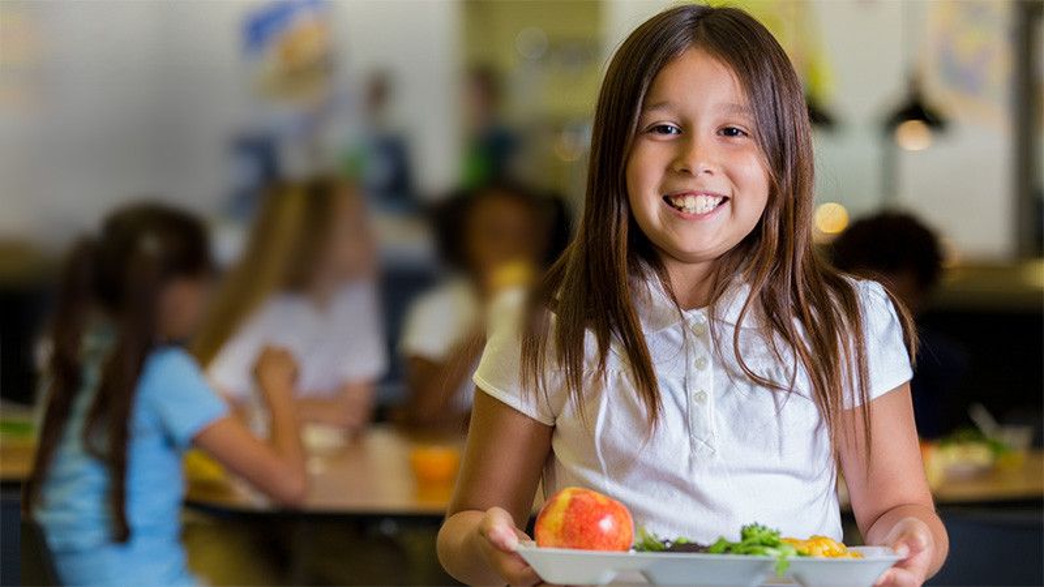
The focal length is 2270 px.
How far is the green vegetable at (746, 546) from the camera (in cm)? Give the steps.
Opposite edges: (708, 546), (786, 571)
Real span ≈ 6.0 cm
Span in the image = √((786 - 708)² + (571 - 546)²) = 82 px
Depth = focal length × real span / span in the image = 2270 × 6.0 / 82 = 166.1 cm
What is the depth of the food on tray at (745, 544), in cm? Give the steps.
Opposite edges: (634, 544), (861, 556)
Real span ≈ 16.9 cm
Span in the image = √((861 - 634)² + (556 - 544)²) = 227 px
Depth = focal length × real span / span in the image = 2270 × 16.9 / 227 = 169.0 cm
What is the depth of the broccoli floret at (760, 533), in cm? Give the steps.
Opposite edges: (740, 530), (781, 538)
Real span ≈ 3.1 cm
Span in the image = √((781 - 740)² + (538 - 530)²) = 42 px
Depth = focal length × real span / span in the image = 2270 × 3.1 / 42 = 167.5 cm
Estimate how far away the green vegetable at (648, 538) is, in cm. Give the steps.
Opposite edges: (633, 545), (668, 545)
Real span ≈ 2.6 cm
Span in the image = 668 - 633 = 35 px
Depth = focal length × real span / span in the image = 2270 × 2.6 / 35 = 168.6 cm
